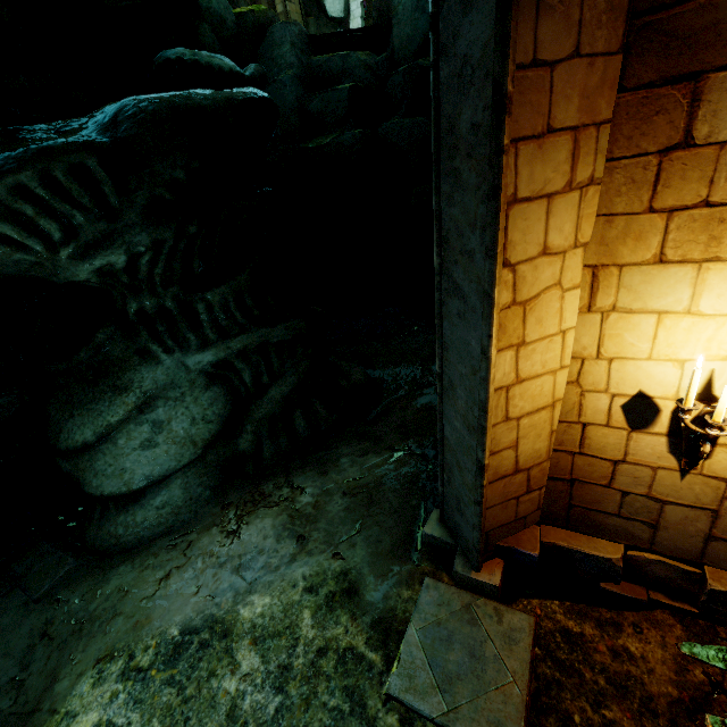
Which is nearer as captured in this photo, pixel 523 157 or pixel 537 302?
pixel 523 157

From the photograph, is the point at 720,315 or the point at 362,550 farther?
the point at 362,550

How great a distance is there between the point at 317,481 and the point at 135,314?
141 inches

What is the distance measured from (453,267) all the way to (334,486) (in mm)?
3824

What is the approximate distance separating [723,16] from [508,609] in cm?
455

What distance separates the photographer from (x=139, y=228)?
4.30 meters

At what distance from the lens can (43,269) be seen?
13.8 ft

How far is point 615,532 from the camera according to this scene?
345 centimetres

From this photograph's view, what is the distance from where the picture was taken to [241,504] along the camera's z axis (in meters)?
5.34

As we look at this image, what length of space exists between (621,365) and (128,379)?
19.1 feet

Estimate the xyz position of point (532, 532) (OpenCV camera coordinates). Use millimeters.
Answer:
(1738, 1738, 3746)

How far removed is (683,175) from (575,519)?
9.97 feet

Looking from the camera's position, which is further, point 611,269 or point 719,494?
point 719,494

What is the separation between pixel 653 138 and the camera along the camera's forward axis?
2141 millimetres

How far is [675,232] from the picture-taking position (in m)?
2.29

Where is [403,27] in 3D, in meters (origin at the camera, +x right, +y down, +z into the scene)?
(1.04, -8.64, 9.35)

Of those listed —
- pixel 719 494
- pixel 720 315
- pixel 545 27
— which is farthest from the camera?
pixel 719 494

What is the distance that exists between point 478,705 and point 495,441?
7.21 ft

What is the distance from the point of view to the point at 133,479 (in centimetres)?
511

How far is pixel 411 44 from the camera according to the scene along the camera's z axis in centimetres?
938

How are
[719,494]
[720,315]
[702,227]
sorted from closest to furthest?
[702,227] < [720,315] < [719,494]

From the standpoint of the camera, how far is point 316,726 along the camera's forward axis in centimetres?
313

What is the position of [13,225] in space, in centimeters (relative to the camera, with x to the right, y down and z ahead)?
(-361, -142, 374)
